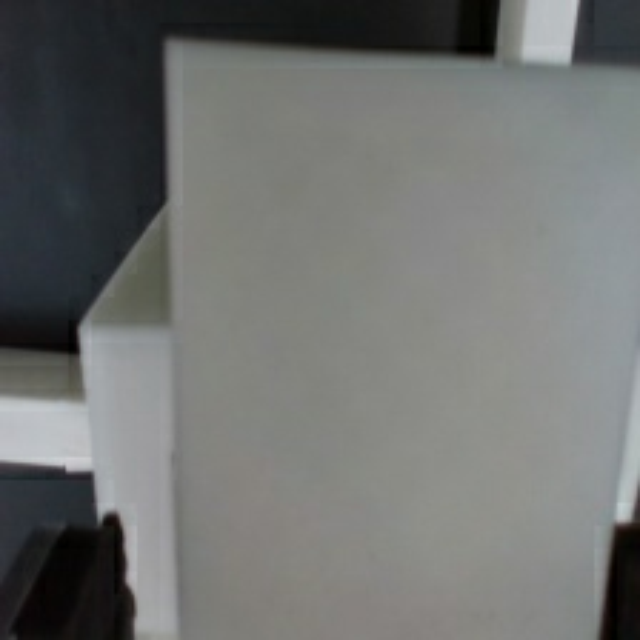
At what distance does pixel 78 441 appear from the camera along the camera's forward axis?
227 millimetres

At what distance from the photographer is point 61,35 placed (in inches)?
8.25

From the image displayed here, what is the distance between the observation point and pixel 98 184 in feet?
0.734

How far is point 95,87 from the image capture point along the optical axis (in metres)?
0.214

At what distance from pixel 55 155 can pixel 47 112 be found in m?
0.012

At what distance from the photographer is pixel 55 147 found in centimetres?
22.0

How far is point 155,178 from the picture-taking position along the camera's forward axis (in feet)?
0.731

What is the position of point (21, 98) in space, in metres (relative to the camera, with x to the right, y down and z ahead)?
(-0.145, -0.058, 0.215)

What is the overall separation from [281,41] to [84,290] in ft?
0.411

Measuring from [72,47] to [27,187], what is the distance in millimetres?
48

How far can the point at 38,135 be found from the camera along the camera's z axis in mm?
219

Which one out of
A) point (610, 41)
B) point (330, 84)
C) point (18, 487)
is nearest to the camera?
point (330, 84)

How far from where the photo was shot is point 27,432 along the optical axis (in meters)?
0.228

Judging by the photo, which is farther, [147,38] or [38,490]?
[38,490]

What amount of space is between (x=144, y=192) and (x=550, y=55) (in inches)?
7.34

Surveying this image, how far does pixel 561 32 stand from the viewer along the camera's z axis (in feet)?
0.590

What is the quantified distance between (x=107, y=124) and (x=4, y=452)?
0.357ft

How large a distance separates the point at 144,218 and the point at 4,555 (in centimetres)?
15.2

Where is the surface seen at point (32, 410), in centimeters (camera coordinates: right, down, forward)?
(-14.6, 2.7, 22.7)

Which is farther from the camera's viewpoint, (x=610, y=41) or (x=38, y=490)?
(x=38, y=490)

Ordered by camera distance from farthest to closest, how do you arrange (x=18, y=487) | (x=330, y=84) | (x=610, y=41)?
(x=18, y=487) → (x=610, y=41) → (x=330, y=84)

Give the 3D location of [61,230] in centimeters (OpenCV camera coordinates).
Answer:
(-13.3, -2.4, 22.8)

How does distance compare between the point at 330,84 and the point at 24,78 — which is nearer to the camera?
the point at 330,84
